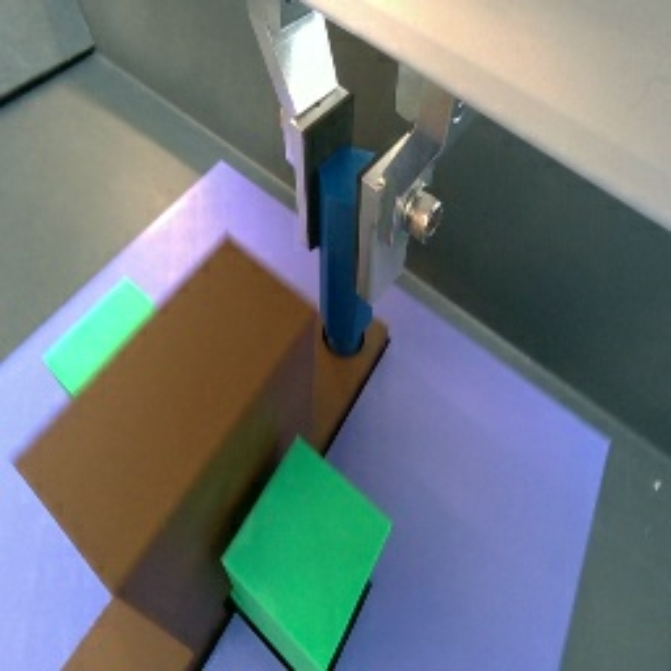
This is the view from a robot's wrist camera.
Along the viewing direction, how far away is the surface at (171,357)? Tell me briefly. From the lens, the surface at (171,357) is about 3.6 in away.
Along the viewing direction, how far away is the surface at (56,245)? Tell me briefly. From the lens, the surface at (56,245) is about 10.8 in away.
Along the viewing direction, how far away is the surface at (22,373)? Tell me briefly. From the lens, the surface at (22,373) is about 6.8 in away.
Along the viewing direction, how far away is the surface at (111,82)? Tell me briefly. From the lens, the surface at (111,82) is about 14.3 in away.
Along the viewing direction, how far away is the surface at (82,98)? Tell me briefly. From the lens, the surface at (82,98) is about 13.8 in away.
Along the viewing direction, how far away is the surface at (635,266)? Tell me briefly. From the lens, the surface at (635,266) is about 8.3 in away.
